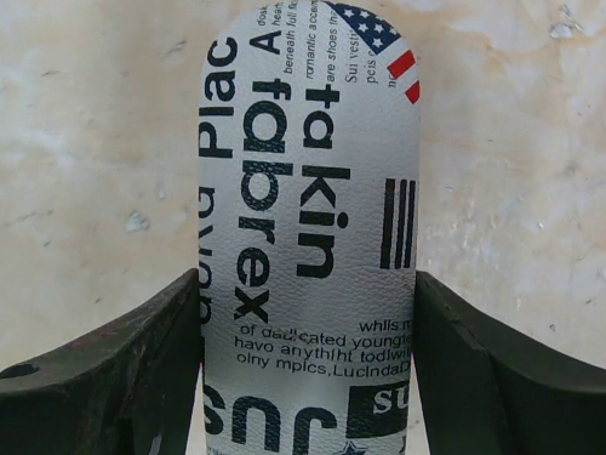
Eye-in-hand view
The surface at (x=118, y=334) and the surface at (x=539, y=259) sit about 15.0 centimetres from each other.
The camera sees the surface at (x=572, y=106) at a depth of 16.7 centimetres.
In this image, the depth of the surface at (x=118, y=334) is roughly 9.5 centimetres.
